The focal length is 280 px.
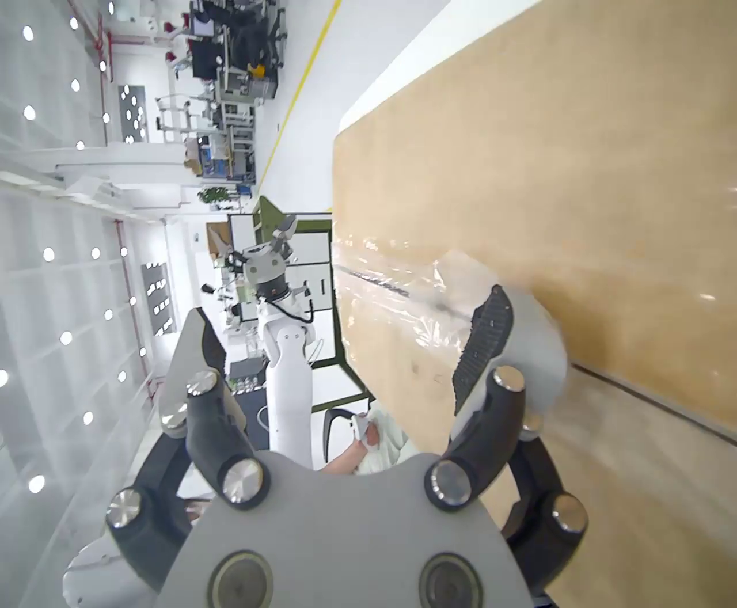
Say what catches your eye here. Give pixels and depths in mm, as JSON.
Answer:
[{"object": "closed brown cardboard box", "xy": [577, 144], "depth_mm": 81}]

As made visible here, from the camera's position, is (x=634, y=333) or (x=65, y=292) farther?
(x=65, y=292)

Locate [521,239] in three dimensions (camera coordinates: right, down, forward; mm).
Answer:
(63, -20, 104)

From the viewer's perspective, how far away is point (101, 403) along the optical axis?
459.8 centimetres

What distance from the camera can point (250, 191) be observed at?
5059mm

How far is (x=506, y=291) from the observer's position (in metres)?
0.09

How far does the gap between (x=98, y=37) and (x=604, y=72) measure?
303.80 inches

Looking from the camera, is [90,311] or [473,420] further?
[90,311]

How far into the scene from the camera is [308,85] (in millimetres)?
2416

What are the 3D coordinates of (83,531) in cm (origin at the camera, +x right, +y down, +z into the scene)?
(-415.2, 364.0, 355.5)

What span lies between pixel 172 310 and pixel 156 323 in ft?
1.53

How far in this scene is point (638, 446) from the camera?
0.07m

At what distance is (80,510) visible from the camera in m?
3.63

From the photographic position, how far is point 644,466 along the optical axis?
7.2cm

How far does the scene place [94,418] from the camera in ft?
14.39

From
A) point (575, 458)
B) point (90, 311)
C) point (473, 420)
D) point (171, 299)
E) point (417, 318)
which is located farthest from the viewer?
point (171, 299)

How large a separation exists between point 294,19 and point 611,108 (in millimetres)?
3609

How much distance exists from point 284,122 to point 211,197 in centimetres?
266.1
